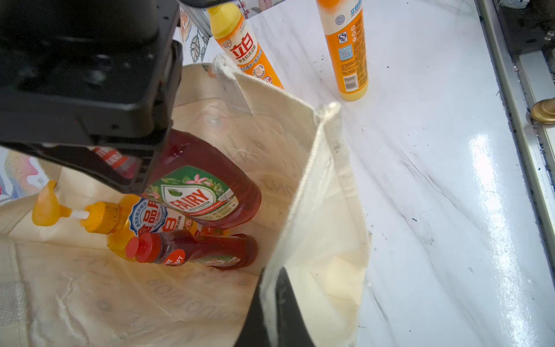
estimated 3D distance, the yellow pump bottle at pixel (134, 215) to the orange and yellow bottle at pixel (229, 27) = 28 cm
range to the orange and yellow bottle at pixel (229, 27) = 29 cm
